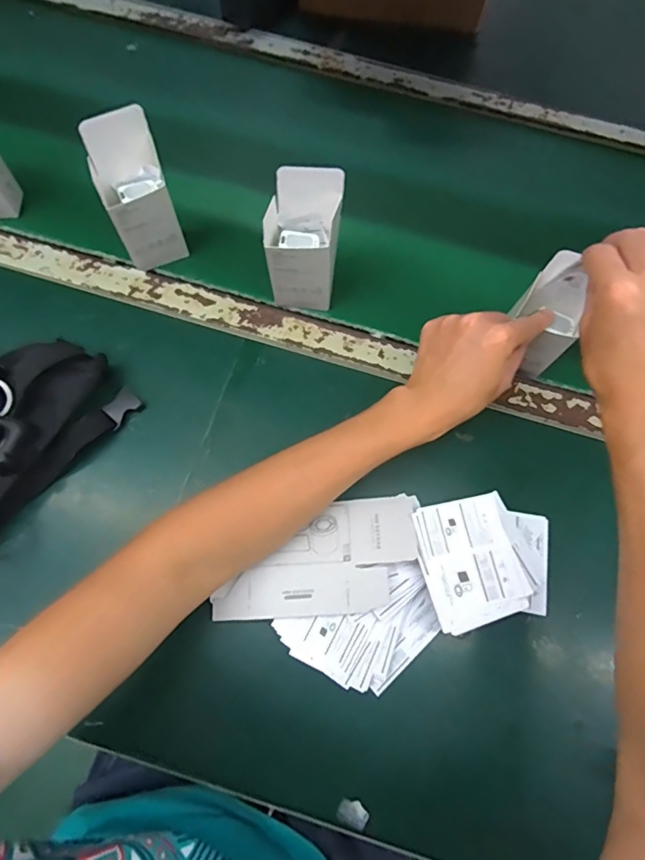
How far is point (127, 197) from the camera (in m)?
0.474
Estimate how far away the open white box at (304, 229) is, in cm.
48.8
